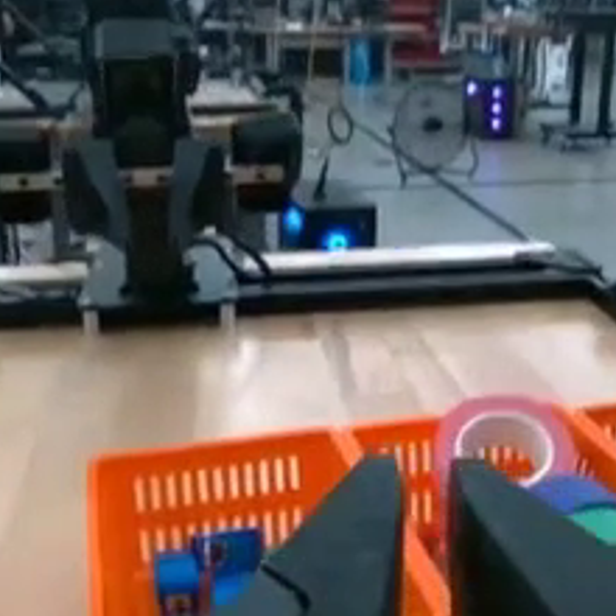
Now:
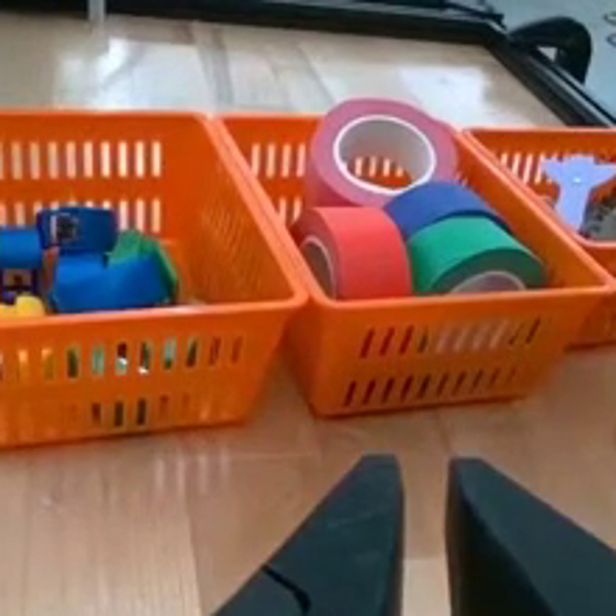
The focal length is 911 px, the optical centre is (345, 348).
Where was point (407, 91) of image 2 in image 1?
[519, 358]
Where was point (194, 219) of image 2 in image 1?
hidden
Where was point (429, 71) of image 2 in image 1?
[538, 333]
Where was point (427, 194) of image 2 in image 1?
[549, 489]
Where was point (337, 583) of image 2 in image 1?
on the gripper
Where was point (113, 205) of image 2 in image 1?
[258, 520]
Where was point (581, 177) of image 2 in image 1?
out of view
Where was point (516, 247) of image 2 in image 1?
out of view
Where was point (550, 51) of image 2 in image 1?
out of view
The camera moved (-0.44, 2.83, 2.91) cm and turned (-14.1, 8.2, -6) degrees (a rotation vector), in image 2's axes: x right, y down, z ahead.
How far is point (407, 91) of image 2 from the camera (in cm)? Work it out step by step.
In image 1: (519, 358)
Lens distortion: small
With the camera's turn undone = (519, 358) rotated by (14.1, -8.2, 6) degrees = (399, 143)
Parallax in y = 143 - 91 = 52 px
Pixels from centre = 143 - 348 = -205 px
Depth = (focal length * move down - pixels from centre * move ahead) / parallax = (911 * 2.83 - (-205) * 2.91) / 52 = (2578.13 - (-596.55)) / 52 = 3174.68 / 52 = 61.1 cm
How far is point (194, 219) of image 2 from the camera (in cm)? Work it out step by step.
In image 1: hidden, so can't triangulate
Depth ~ 38.3 cm
